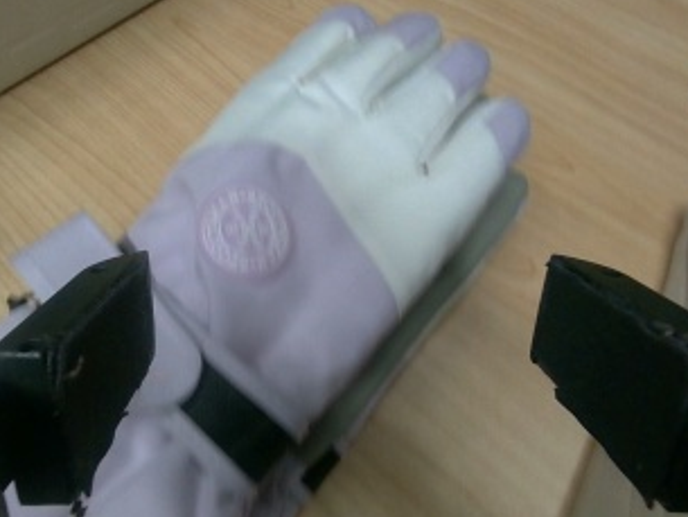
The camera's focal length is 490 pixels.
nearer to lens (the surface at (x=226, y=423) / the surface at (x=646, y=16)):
The surface at (x=226, y=423).
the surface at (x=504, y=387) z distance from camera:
20.1 cm.
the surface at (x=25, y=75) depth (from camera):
26.0 cm.
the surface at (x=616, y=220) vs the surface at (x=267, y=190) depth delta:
9.1 cm.
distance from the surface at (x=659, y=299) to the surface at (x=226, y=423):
9.7 cm.
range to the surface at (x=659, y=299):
8.0 cm.
